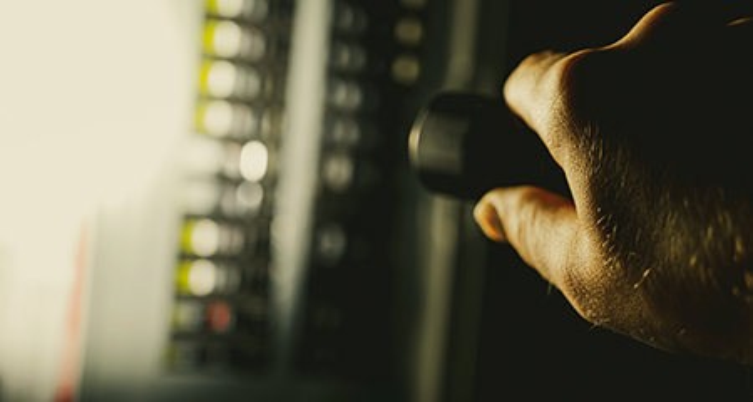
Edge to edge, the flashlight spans four centimetres.
